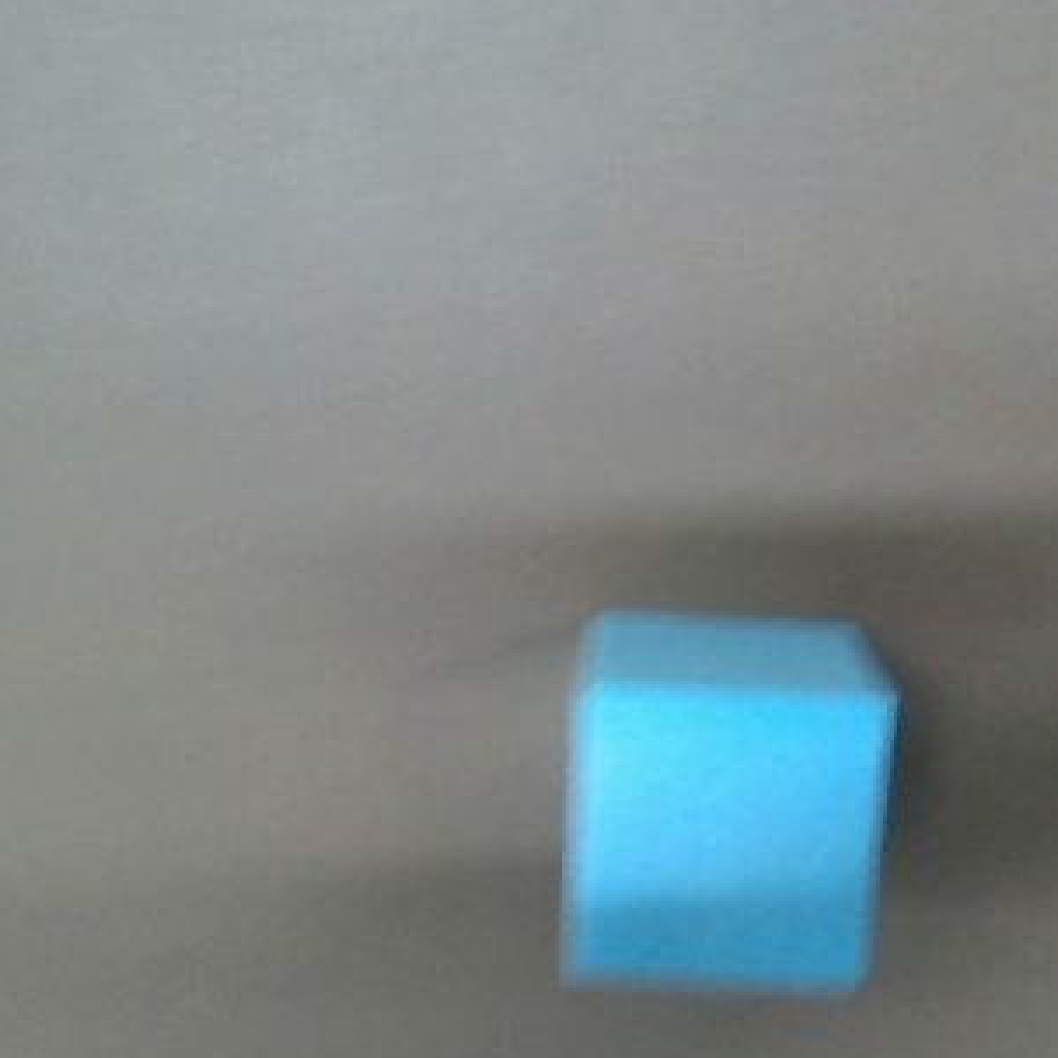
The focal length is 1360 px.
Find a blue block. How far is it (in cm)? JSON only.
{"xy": [731, 797], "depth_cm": 22.4}
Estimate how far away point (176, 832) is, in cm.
32.0
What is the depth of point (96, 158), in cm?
27.6
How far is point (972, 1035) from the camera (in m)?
0.333
